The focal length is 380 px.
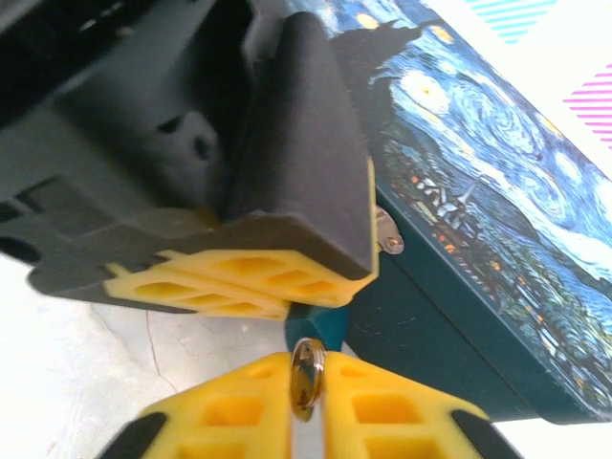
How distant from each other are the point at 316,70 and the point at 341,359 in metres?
0.06

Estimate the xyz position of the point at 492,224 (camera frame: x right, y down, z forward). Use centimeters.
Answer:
(6.3, -0.2, 12.4)

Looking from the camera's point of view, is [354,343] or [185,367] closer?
[185,367]

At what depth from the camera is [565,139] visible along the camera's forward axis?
180 millimetres

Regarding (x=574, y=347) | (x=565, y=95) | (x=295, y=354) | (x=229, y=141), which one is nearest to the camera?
(x=229, y=141)

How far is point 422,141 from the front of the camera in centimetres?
13.1

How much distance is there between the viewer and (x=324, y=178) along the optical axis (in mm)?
64

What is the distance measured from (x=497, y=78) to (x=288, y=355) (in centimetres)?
17.2

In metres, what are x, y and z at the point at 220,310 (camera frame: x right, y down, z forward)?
(-0.020, 0.019, 0.092)

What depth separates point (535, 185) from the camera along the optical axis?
0.15 metres

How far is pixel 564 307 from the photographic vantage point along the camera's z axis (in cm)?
11.8

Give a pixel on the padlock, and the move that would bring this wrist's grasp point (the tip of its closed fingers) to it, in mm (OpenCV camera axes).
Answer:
(316, 323), offset (2, -13, -3)

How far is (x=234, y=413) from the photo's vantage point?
7.3cm

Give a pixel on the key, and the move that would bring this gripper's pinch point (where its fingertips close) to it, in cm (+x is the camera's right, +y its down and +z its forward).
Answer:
(306, 368), offset (0.0, -0.5, -1.0)

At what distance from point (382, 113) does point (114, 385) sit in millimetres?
129

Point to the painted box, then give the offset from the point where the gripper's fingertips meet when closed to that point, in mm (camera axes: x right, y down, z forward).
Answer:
(478, 220), offset (56, -38, 29)

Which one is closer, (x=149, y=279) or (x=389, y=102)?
(x=149, y=279)

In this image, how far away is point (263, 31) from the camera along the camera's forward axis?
6.8 centimetres

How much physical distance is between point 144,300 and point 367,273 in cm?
5.0

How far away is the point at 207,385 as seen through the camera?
0.242ft
